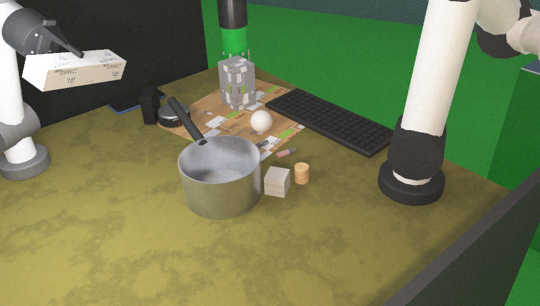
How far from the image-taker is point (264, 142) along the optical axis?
3.679 ft

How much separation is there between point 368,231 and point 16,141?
776 mm

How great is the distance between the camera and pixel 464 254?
27.36 inches

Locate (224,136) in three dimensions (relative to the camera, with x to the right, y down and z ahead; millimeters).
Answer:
(-100, -36, 1008)

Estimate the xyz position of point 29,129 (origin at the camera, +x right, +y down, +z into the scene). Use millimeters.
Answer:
(-536, -53, 1027)

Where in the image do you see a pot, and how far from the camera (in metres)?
(217, 168), 1.052 metres

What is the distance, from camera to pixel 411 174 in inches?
35.93

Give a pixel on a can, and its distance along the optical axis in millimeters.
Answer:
(169, 116), 1199 millimeters

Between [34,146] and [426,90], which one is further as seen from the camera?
[34,146]

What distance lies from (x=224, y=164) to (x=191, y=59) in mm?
801

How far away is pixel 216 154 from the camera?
1.032m

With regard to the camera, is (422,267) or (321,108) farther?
(321,108)

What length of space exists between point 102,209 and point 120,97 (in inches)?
28.83

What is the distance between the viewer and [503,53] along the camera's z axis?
0.907 meters

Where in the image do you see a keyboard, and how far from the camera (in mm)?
(333, 122), 1188 mm

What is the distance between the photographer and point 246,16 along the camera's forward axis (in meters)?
1.387

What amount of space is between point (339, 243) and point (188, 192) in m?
0.311

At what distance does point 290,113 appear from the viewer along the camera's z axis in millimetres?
1234

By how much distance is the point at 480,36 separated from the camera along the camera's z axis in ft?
2.969

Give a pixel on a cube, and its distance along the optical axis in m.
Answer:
[277,182], 0.958 m

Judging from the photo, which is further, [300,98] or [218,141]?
[300,98]
